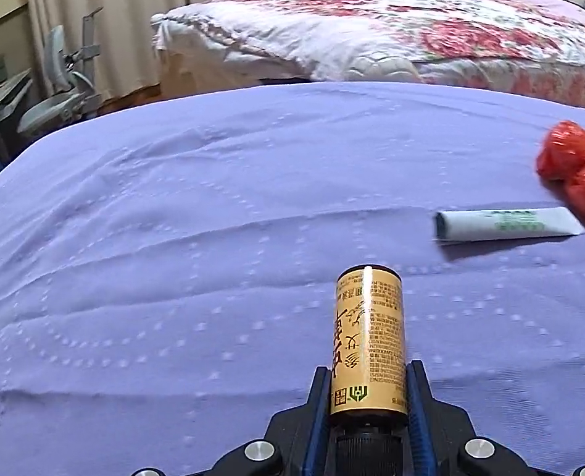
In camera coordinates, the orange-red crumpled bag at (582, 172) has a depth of 17.2 cm.
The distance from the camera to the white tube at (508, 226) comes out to 16.6 cm.
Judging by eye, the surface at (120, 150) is 30.4 cm from the camera.
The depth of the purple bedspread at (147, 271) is 18.4 cm.
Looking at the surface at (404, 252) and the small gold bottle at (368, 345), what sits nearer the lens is the small gold bottle at (368, 345).
